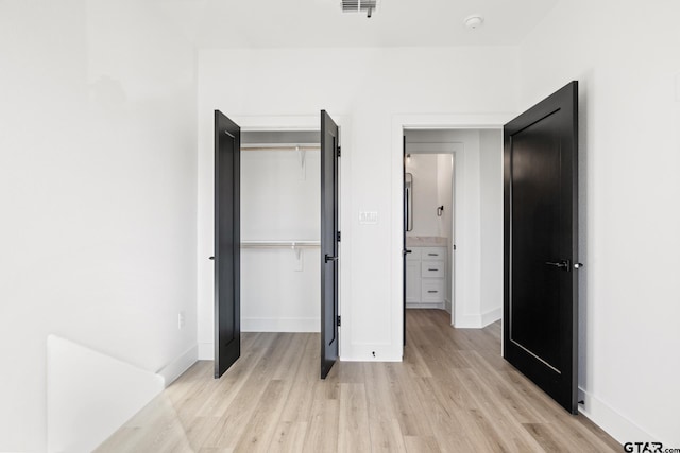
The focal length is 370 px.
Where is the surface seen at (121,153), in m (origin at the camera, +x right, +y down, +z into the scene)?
(-1.29, -0.43, 2.22)

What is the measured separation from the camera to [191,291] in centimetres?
315

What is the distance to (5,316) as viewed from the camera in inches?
56.9

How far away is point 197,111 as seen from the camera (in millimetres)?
3279

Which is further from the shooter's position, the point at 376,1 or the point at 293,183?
the point at 293,183

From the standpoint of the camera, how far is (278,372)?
2.92m

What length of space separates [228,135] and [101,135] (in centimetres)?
105

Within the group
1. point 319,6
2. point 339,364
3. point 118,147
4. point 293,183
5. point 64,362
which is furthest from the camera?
point 293,183

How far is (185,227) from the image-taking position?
3.04m

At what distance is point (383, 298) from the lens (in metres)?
3.22

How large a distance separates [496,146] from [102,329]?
4239 mm

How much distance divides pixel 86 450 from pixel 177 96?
7.86 feet

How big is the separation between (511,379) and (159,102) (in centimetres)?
327

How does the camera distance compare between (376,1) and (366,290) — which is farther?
(366,290)

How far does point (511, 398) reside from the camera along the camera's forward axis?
8.10ft

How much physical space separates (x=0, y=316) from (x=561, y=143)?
2951mm

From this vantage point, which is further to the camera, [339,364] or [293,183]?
[293,183]

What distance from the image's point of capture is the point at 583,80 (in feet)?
7.59

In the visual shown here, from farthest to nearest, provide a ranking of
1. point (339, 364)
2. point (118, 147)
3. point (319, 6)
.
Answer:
point (339, 364), point (319, 6), point (118, 147)

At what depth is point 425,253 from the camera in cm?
525

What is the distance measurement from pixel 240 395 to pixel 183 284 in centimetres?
101

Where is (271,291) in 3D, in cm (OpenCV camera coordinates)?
(-75, 71, 410)

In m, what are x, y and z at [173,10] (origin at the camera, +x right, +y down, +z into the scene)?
(-1.19, -1.55, 2.69)
